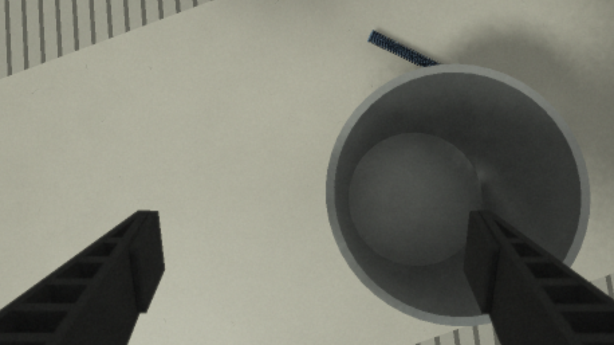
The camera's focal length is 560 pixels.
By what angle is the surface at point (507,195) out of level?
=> Approx. 87 degrees
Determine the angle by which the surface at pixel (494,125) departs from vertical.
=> Approx. 2 degrees
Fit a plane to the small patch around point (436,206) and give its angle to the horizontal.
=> Approx. 0 degrees
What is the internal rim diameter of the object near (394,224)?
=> Approx. 8 centimeters
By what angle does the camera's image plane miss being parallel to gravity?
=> Approx. 84 degrees
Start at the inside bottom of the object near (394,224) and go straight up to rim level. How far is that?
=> Approx. 11 centimeters
